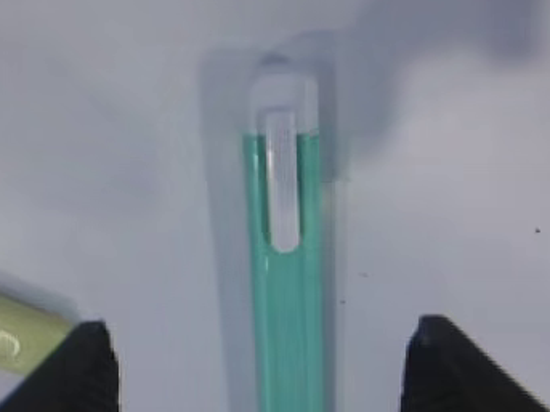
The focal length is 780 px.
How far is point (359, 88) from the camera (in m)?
0.162
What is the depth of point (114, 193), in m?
0.173
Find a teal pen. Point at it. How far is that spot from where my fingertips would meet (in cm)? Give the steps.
Where the fingertips would meet: pixel (253, 341), depth ≈ 12.1 cm
Teal pen: pixel (281, 141), depth ≈ 15.4 cm
Forward = object depth − fingertip depth = 15.4 − 12.1 = 3.3 cm
Right of the fingertips ≈ 0.5 cm
Down from the fingertips ≈ -3.2 cm
Total distance = √(forward² + right² + down²) = √(3.3² + 0.5² + (-3.2)²) = 4.6 cm
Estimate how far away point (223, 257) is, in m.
0.178
